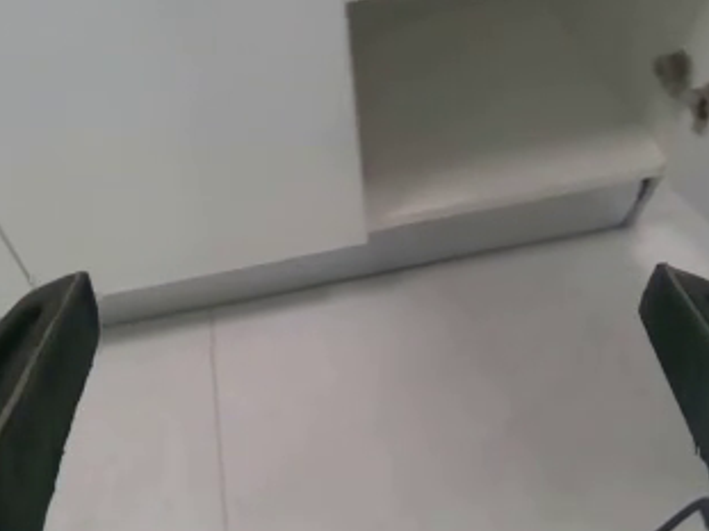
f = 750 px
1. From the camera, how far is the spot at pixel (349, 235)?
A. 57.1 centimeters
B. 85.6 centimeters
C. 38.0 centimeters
B
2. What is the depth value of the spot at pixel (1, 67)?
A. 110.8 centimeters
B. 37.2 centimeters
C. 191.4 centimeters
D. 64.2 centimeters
D
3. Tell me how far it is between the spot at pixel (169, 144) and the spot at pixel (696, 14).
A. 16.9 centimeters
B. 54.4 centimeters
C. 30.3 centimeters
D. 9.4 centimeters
B
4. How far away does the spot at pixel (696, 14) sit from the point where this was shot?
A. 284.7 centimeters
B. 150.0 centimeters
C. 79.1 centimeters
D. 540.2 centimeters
C
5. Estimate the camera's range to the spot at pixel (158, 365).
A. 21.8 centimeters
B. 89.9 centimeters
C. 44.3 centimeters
B
